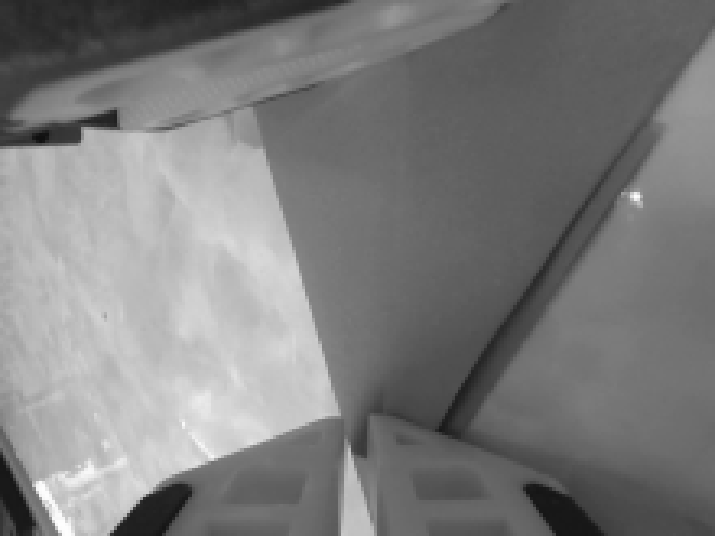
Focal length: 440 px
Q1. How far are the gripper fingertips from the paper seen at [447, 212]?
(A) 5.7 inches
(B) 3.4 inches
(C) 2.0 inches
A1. (C)

